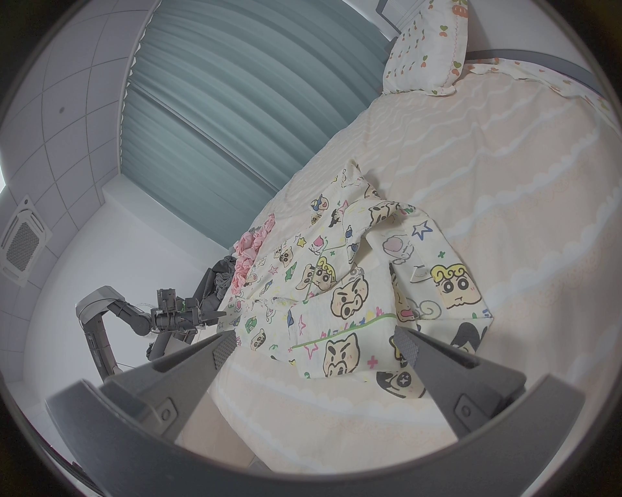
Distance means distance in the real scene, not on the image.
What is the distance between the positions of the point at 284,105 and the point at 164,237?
2449mm

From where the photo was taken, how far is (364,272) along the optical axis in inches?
8.14

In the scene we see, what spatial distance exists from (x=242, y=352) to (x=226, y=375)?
0.088 metres

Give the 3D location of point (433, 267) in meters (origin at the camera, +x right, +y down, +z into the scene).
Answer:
(0.113, 0.017, 0.132)

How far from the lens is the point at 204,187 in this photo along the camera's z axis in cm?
176.1

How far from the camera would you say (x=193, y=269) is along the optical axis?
90.08 inches

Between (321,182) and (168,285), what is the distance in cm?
269.4

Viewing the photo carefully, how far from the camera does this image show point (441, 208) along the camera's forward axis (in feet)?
0.520

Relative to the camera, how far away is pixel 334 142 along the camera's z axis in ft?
2.908

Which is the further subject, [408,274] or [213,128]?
[213,128]

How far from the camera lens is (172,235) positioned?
7.034 ft

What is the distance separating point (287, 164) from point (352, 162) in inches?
55.32

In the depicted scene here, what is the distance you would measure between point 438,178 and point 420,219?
0.242 ft

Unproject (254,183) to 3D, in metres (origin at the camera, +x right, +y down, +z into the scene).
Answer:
(-0.597, -0.696, 1.677)

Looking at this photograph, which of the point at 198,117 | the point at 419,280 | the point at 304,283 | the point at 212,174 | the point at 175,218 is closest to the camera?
the point at 419,280

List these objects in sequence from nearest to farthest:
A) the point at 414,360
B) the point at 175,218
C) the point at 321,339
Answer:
1. the point at 414,360
2. the point at 321,339
3. the point at 175,218

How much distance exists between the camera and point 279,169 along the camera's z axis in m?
1.555

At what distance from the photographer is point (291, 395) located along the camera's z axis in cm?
17.2

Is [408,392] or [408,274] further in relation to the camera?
[408,274]

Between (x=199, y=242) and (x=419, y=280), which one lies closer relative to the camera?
(x=419, y=280)

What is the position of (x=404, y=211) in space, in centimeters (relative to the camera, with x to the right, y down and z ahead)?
(11.2, -4.5, 18.3)

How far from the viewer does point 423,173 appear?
0.204 meters

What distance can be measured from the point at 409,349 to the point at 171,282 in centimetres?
294.3
